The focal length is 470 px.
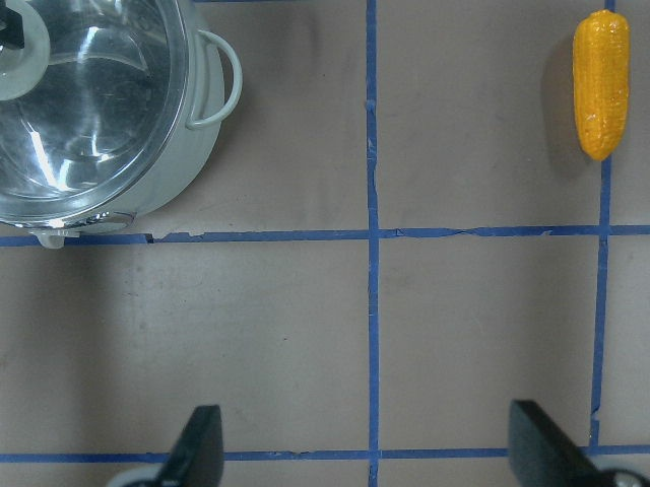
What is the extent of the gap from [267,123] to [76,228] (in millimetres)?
201

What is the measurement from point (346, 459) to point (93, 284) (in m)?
0.33

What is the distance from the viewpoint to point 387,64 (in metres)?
0.47

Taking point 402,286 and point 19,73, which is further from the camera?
point 402,286

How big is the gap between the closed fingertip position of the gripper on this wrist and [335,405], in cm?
35.9

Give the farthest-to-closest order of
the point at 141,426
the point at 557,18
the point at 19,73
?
the point at 141,426 > the point at 557,18 > the point at 19,73

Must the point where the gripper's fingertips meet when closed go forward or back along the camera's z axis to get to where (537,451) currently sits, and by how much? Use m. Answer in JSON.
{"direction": "back", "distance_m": 0.034}

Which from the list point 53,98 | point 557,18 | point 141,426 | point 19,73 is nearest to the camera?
point 19,73

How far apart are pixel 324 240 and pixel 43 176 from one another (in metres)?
0.26

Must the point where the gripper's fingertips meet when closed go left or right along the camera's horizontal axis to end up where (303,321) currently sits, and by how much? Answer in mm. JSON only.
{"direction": "left", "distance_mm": 40}

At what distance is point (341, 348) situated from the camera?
493mm

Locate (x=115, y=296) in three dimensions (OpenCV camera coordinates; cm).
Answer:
(-22.5, 5.9, 48.8)

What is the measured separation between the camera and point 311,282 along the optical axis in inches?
19.17

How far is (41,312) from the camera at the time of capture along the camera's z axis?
0.49 metres

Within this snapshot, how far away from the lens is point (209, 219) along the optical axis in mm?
481

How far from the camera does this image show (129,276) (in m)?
0.49

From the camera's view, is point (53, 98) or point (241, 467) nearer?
point (53, 98)

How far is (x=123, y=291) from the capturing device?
1.600 feet

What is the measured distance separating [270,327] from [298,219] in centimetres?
11.7

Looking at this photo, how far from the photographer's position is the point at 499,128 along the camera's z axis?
1.547 ft

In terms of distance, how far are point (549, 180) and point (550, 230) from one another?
5.2 cm

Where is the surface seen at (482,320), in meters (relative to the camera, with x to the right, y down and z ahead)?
(0.159, 0.083, 0.491)

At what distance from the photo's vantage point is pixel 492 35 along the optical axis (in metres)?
0.46

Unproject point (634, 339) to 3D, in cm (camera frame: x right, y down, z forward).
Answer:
(31.9, 10.5, 49.2)

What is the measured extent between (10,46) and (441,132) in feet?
1.18

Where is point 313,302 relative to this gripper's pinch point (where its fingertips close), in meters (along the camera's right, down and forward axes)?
(-0.029, 0.005, 0.329)

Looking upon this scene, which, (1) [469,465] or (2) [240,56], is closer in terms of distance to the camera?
(2) [240,56]
